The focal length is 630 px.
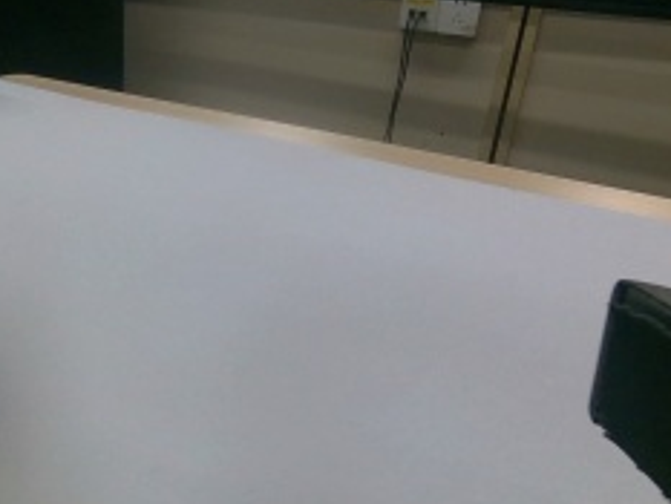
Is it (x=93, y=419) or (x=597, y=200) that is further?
(x=597, y=200)

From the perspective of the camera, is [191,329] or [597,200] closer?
[191,329]

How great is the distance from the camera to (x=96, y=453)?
0.20 metres

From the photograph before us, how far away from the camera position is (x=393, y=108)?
5.079ft

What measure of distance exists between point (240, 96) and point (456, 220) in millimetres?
1374

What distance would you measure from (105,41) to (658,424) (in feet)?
4.84

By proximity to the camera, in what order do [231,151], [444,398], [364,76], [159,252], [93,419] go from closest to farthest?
[93,419], [444,398], [159,252], [231,151], [364,76]

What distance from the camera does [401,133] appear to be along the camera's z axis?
1.57 metres

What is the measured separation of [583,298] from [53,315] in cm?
25.4

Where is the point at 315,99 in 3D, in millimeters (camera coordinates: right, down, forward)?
(-56, -386, 1599)

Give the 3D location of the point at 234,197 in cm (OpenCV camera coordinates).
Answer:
(-6.5, -3.5, 39.5)

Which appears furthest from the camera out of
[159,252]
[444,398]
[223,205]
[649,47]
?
[649,47]

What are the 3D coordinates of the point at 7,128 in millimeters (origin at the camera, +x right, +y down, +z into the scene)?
(-269, -102, 478)

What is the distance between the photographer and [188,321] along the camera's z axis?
0.28 meters

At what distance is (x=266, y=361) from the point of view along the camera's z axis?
25.8cm

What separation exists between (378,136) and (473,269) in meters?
1.28

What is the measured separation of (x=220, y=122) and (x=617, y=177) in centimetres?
111.9

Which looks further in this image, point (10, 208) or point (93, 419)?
point (10, 208)

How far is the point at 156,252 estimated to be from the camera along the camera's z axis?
0.33 m

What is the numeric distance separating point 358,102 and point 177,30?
0.54 m

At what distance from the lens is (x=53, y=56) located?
4.350 feet

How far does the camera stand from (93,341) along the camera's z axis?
0.834 feet

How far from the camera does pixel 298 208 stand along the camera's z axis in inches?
15.32
